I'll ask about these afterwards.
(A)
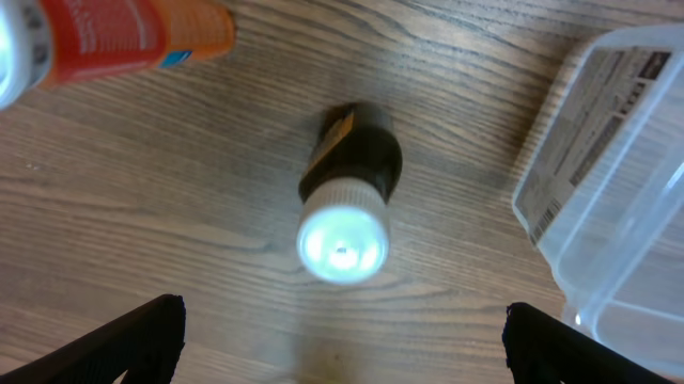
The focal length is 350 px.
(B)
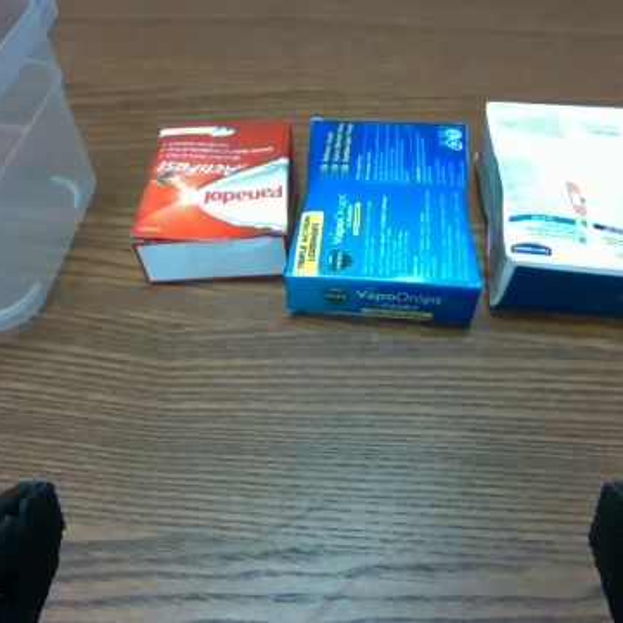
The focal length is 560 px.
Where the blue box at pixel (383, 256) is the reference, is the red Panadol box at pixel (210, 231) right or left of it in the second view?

left

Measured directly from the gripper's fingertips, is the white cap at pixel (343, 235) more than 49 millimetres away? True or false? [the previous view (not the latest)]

false

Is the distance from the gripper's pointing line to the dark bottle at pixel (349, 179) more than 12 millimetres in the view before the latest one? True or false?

true

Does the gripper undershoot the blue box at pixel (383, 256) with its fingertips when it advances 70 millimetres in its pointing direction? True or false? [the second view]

true

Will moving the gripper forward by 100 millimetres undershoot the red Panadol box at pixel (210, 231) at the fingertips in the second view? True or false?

true

